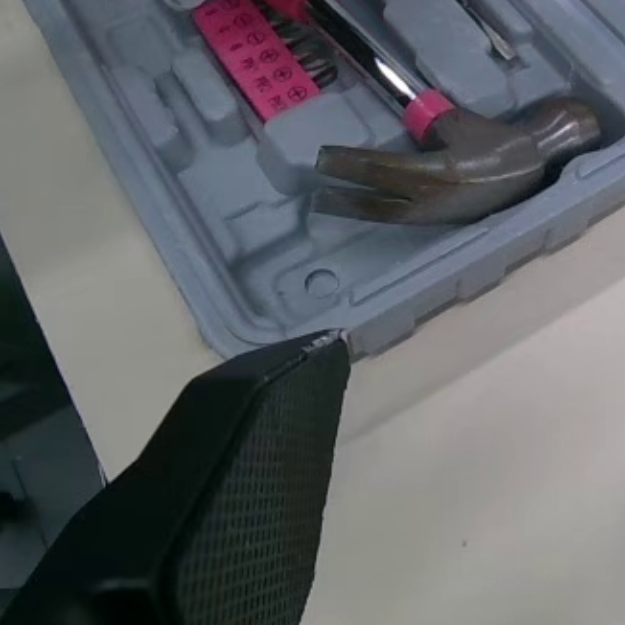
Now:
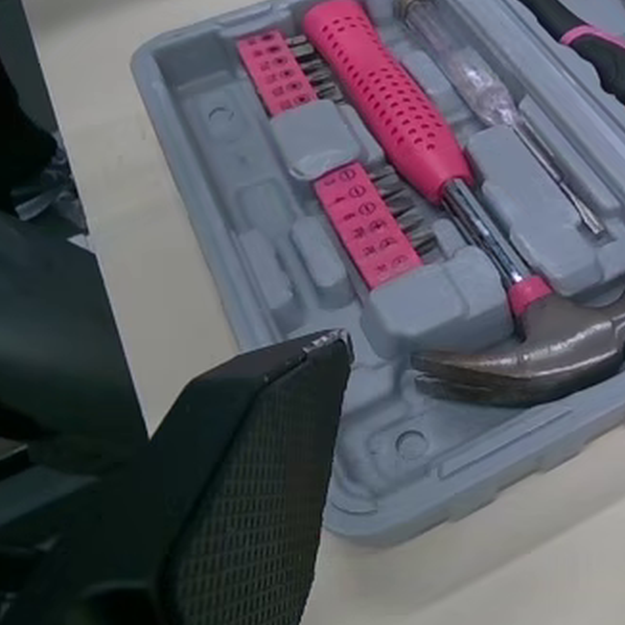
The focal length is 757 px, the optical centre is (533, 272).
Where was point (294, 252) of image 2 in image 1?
[177, 88]
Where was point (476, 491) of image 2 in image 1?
[392, 319]
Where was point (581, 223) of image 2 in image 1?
[492, 48]
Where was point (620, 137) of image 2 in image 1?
out of view
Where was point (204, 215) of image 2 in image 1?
[67, 49]
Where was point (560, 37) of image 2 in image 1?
out of view
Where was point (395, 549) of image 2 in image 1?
hidden
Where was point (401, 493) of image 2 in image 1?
[311, 323]
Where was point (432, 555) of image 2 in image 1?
[349, 389]
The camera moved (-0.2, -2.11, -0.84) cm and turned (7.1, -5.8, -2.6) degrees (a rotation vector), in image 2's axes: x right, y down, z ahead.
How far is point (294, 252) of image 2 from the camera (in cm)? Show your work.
In image 1: (177, 88)
Lens distortion: small
With the camera's turn undone = (177, 88) rotated by (-7.1, 5.8, 2.6) degrees = (279, 177)
Parallax in y = 177 - 252 = -75 px
Pixels from centre = 177 - 272 = -95 px
Depth = (focal length * move down - pixels from centre * move ahead) / parallax = (757 * (-2.11) - (-95) * (-0.84)) / (-75) = (-1597.27 - 79.8) / (-75) = -1677.07 / (-75) = 22.4 cm
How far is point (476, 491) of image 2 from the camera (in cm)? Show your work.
In image 1: (392, 319)
Lens distortion: small
With the camera's turn undone = (392, 319) rotated by (-7.1, 5.8, 2.6) degrees = (465, 408)
Parallax in y = 408 - 491 = -83 px
Pixels from centre = 408 - 272 = 136 px
Depth = (focal length * move down - pixels from centre * move ahead) / parallax = (757 * (-2.11) - 136 * (-0.84)) / (-83) = (-1597.27 - (-114.24)) / (-83) = -1483.03 / (-83) = 17.9 cm
